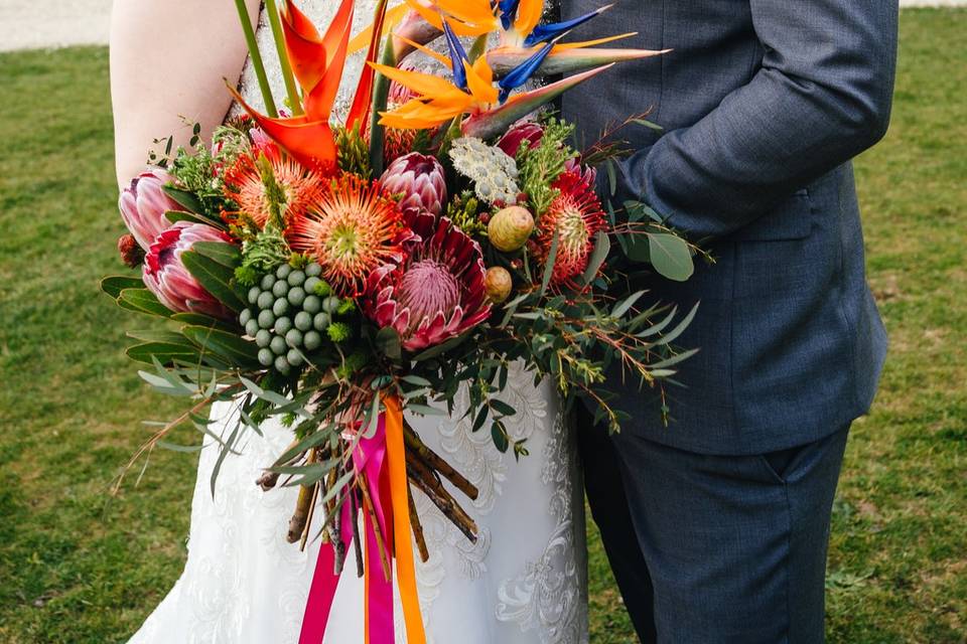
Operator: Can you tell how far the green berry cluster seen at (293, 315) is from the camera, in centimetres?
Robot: That's 131.6 cm.
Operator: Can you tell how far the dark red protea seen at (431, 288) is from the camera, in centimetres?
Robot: That's 132.1 cm.
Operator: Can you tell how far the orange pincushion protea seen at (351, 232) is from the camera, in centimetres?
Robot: That's 130.4 cm.
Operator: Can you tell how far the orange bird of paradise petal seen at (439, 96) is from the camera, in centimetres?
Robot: That's 134.0 cm.
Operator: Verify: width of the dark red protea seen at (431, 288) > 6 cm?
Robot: Yes
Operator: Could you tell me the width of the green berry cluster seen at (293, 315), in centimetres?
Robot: About 8.3 cm, judging by the image.
